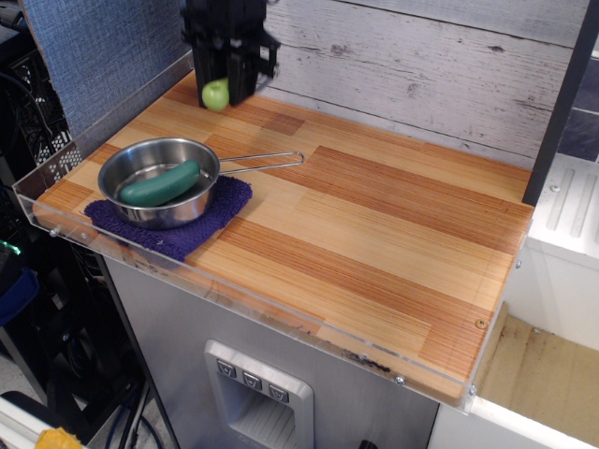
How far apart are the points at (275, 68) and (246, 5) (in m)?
0.055
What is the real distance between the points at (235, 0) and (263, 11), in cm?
4.2
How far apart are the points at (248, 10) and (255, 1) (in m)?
0.011
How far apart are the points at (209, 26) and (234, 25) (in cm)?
2.5
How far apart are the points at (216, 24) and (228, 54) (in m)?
0.028
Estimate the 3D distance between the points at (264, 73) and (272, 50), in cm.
2.2
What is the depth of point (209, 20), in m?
0.469
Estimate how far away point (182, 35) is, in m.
0.506
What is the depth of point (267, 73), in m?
0.473
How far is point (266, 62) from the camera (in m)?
0.471
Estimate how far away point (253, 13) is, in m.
0.475
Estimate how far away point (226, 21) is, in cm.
45.8
